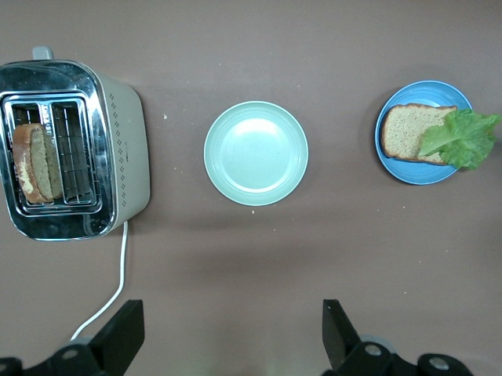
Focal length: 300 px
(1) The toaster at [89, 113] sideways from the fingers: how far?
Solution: left by 0.210 m
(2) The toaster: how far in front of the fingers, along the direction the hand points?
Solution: 0.253 m
